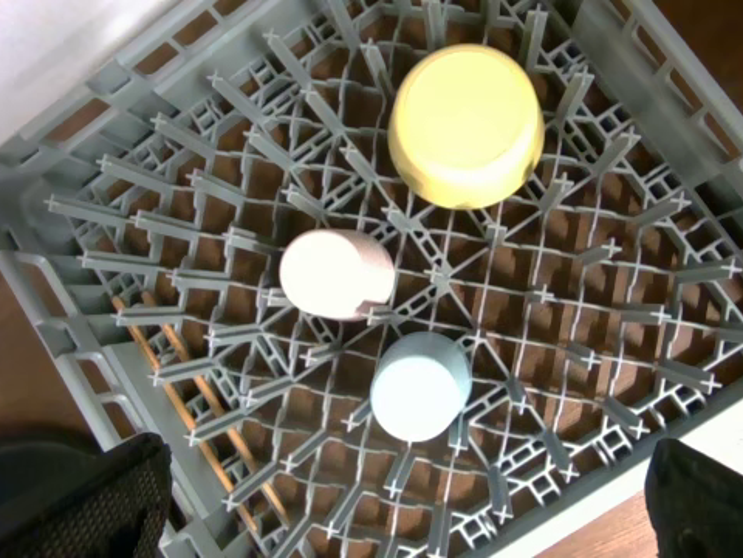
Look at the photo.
<question>Within the camera frame, is the light-blue cup situated up or down from the yellow bowl @ column 466, row 124?
[1] up
[2] down</question>
<answer>2</answer>
<question>which way from the yellow bowl @ column 466, row 124 are the jaws in the image, right or left?
[1] right
[2] left</question>
<answer>2</answer>
<question>Does a 0.5 m forward stroke of the gripper carry the fingertips past the light-blue cup?
[1] No
[2] Yes</question>
<answer>2</answer>
